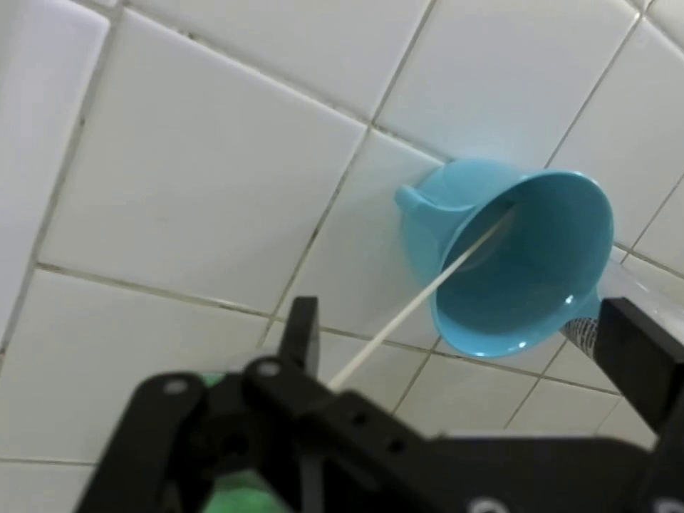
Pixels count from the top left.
Give me the range from the camera to the spot at pixel column 125, row 305.
(A) 50.1 cm
(B) 25.2 cm
(C) 99.8 cm
(B)
Is the spot at pixel column 165, row 201 or is the spot at pixel column 670, row 323 the farther one from the camera?
(A) the spot at pixel column 670, row 323
(B) the spot at pixel column 165, row 201
(A)
The spot at pixel column 306, row 86 to the spot at pixel column 178, row 303, how far?
(A) 12.1 cm
(B) 17.3 cm
(C) 24.5 cm
(D) 8.5 cm
(A)
What depth would a depth sensor at the camera report for the spot at pixel column 306, row 86?
(A) 23.0 cm
(B) 10.5 cm
(A)
Distance of the spot at pixel column 38, row 437 from the lens?
(A) 27.1 cm
(B) 18.3 cm
(A)
Tell me if the spot at pixel column 178, row 303 is beyond 10 cm from the camera.
(A) No
(B) Yes
(B)
Let me know the depth of the spot at pixel column 283, row 137.
(A) 114.9 cm
(B) 52.3 cm
(C) 23.8 cm
(D) 10.8 cm
(C)
Distance, the spot at pixel column 165, row 201 to the spot at pixel column 670, row 323?
(A) 44.9 cm
(B) 26.4 cm
(B)
